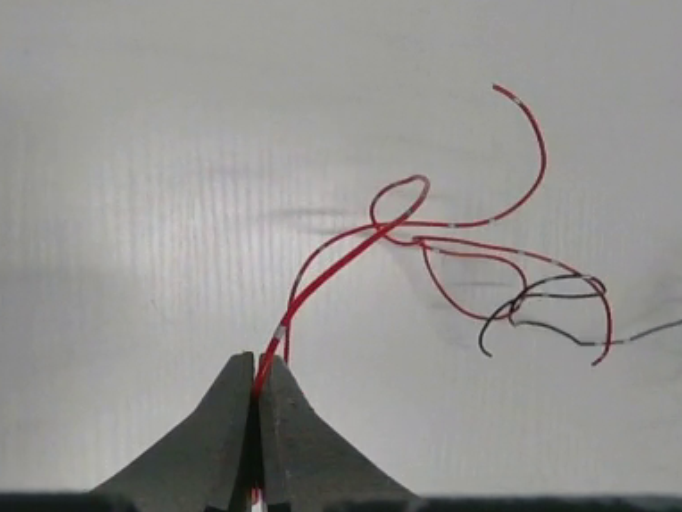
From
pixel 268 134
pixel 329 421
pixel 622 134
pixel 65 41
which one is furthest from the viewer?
pixel 622 134

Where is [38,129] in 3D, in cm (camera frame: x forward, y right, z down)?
(24.4, -11.1, -4.6)

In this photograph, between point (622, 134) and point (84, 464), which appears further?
point (622, 134)

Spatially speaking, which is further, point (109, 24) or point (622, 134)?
point (622, 134)

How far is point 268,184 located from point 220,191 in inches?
0.79

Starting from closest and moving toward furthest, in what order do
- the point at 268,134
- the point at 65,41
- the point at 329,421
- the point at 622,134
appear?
the point at 65,41, the point at 268,134, the point at 329,421, the point at 622,134

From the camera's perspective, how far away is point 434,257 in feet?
1.03

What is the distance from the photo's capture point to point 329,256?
0.965 ft

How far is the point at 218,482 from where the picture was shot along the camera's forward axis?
0.08 meters

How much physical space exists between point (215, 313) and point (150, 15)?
117 mm

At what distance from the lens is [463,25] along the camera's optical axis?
0.31 metres

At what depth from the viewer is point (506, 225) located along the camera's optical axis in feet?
1.07

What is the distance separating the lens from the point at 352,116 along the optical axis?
11.52 inches

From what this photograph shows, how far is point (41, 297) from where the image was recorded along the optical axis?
0.820 feet

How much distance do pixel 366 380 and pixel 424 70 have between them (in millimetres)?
135

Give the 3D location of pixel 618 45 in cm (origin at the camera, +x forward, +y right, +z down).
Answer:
(34.2, 12.6, -9.7)

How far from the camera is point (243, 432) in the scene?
0.10 metres

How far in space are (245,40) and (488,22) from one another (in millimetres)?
110

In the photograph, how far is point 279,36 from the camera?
0.28 meters

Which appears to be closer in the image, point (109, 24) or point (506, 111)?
point (109, 24)

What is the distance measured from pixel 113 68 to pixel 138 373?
0.12m

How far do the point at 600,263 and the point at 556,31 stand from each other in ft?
0.36

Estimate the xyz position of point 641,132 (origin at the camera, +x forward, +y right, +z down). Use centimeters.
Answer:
(35.2, 14.1, -5.8)
